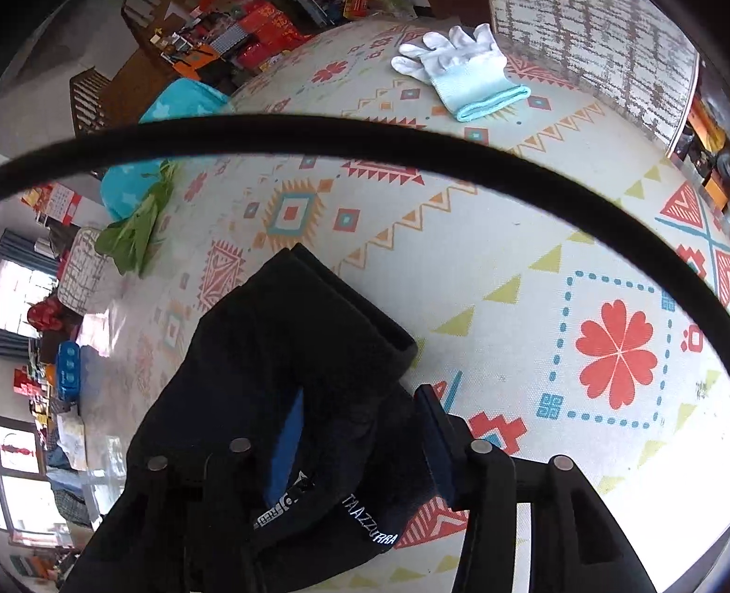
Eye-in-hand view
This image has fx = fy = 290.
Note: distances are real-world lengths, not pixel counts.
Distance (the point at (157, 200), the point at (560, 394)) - 56.7 cm.
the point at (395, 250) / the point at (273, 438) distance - 12.9 cm.
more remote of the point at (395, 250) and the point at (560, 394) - The point at (395, 250).
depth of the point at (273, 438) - 7.6 cm.
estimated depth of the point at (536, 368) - 12.1 cm.
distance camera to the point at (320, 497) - 11.5 cm.
